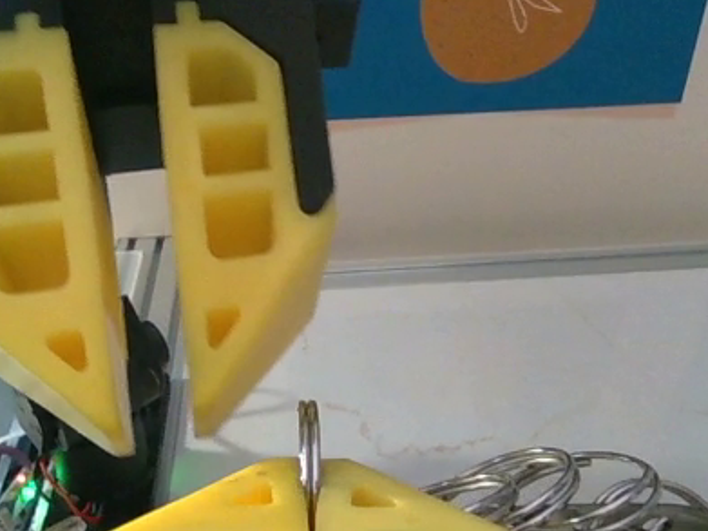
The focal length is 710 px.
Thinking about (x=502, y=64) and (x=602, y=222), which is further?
(x=602, y=222)

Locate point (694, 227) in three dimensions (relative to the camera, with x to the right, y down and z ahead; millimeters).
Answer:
(382, -44, 824)

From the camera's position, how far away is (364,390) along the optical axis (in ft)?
1.875

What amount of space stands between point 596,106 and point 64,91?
0.693m

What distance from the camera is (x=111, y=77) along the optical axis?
0.139 m

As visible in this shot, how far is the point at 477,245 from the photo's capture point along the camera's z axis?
2.648 ft

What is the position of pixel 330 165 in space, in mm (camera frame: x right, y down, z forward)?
(-4, -15, 110)

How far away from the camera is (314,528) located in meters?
0.074

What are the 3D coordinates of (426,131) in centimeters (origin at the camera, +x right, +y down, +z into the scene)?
(7.1, -13.4, 71.3)

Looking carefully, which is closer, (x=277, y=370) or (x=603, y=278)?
(x=277, y=370)

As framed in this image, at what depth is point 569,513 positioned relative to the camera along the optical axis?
1.511 feet

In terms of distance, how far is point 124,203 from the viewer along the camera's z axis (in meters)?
0.726

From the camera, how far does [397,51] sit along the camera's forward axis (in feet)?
2.167

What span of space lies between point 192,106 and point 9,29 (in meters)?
0.030

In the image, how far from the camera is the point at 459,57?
0.672 meters

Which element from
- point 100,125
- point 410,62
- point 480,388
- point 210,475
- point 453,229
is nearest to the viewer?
point 100,125

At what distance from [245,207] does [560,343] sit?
555 millimetres

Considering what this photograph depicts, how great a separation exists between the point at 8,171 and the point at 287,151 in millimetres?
42

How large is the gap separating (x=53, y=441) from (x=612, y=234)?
2.073 ft

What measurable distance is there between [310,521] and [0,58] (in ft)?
0.262

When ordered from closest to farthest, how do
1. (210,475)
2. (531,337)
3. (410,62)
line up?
1. (210,475)
2. (531,337)
3. (410,62)

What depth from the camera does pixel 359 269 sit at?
0.745 meters
